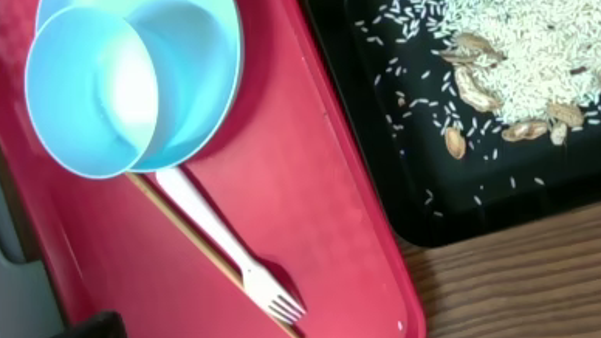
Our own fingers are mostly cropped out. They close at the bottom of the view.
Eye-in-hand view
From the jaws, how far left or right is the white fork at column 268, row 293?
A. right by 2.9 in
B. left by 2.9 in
B.
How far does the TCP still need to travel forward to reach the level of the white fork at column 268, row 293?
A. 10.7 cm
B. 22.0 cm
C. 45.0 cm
B.
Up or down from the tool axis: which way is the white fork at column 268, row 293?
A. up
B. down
B.
